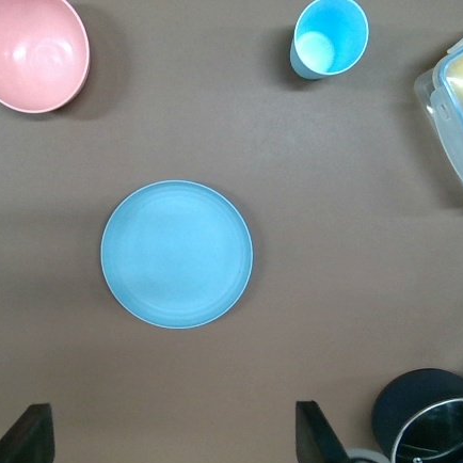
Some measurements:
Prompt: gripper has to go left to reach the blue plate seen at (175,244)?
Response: yes

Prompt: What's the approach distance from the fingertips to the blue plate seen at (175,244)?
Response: Around 40.8 cm to go.

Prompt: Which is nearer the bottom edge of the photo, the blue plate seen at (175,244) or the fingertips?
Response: The fingertips are nearer the bottom of the photo than the blue plate seen at (175,244).

